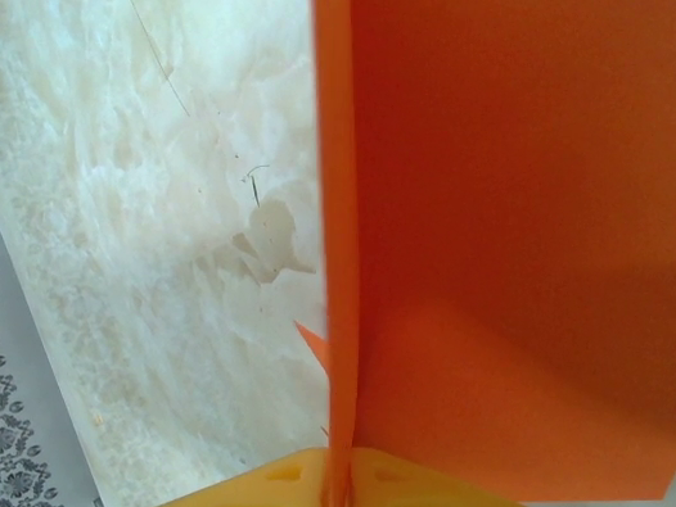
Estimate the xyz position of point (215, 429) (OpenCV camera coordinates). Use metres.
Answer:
(-0.063, 0.091, 0.255)

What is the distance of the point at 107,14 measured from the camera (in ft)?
0.699

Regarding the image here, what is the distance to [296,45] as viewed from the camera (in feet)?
0.450

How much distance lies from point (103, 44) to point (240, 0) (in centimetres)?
10.8

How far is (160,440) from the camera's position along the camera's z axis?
0.331 m

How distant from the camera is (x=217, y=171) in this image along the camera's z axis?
0.183 meters

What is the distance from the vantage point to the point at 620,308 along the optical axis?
0.089m

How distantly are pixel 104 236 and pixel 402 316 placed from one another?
233 millimetres

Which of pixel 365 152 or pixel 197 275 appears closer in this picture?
pixel 365 152

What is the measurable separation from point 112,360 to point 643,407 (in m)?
0.354

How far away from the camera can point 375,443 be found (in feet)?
0.438

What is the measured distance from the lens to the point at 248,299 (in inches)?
7.59

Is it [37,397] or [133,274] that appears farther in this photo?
[37,397]

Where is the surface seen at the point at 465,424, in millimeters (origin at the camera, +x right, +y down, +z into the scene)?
(30, 40, 116)

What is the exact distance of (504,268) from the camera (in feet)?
0.334

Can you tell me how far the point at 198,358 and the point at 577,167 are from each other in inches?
7.96

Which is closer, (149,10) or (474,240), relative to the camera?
(474,240)

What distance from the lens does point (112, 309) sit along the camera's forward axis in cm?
32.7

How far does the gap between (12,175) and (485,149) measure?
17.65 inches

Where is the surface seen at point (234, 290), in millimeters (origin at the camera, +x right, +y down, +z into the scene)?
(-41, 15, 198)

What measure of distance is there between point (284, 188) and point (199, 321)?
0.331 feet

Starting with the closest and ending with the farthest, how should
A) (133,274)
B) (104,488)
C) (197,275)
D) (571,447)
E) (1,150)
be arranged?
(571,447) < (197,275) < (133,274) < (1,150) < (104,488)

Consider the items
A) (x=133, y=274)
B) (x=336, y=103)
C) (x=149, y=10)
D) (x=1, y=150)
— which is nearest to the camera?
(x=336, y=103)
